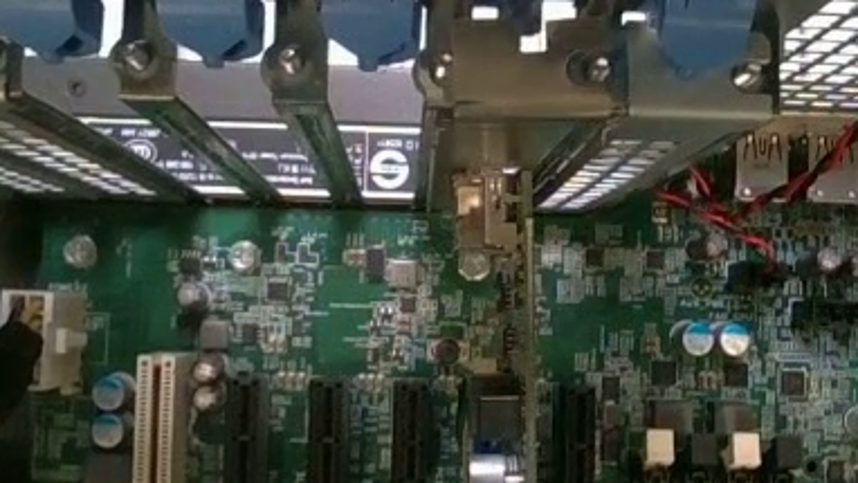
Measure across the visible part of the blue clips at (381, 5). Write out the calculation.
Real span ≈ 1.0 cm
Edge pixels: (331, 4), (414, 6)
Apparent span = √((414 - 331)² + (6 - 4)²) = 83 px
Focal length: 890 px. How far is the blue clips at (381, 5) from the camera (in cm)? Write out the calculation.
Depth = focal length × real span / apparent span = 890 × 1.0 / 83 = 10.7 cm
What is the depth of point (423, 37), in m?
0.117
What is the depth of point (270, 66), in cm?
11.7
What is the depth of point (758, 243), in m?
0.217
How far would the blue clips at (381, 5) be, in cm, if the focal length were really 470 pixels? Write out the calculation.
Depth = focal length × real span / apparent span = 470 × 1.0 / 83 = 5.7 cm
